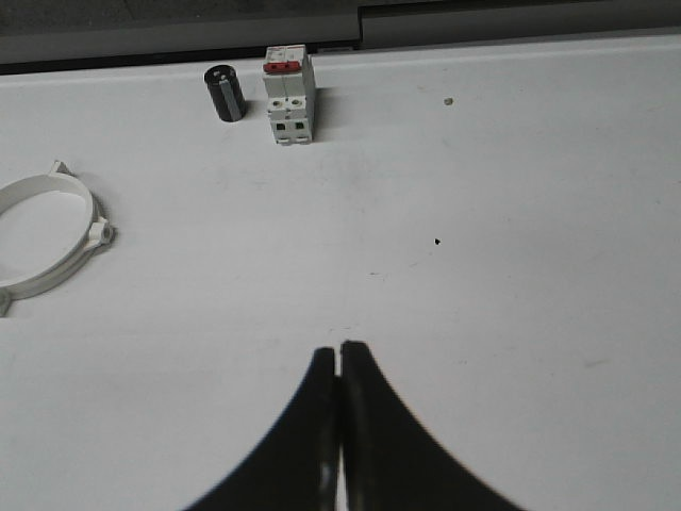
measured depth of pixel (402, 259)	41.0 cm
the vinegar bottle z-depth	not in the image
